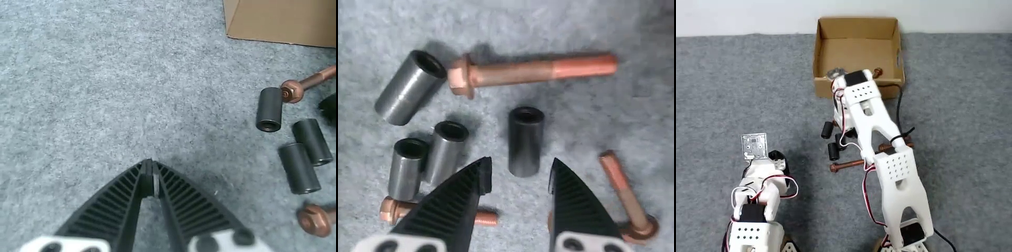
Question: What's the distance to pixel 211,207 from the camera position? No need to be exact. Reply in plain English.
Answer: The picture puts pixel 211,207 at a depth of 9 centimetres.

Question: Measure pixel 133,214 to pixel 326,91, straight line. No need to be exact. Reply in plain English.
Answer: Straight-line distance, pixel 133,214 to pixel 326,91: 21 centimetres.

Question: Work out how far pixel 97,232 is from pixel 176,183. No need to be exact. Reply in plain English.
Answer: The distance separating pixel 97,232 and pixel 176,183 is roughly 4 centimetres.

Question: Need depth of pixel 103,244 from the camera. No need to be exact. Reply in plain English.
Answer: Along the camera's viewing axis, pixel 103,244 is 7 centimetres out.

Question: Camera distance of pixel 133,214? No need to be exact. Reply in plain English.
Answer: Pixel 133,214 appears at a camera distance of 10 centimetres.

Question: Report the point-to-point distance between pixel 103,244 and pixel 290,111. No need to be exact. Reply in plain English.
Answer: The Euclidean distance from pixel 103,244 to pixel 290,111 measures 19 centimetres.

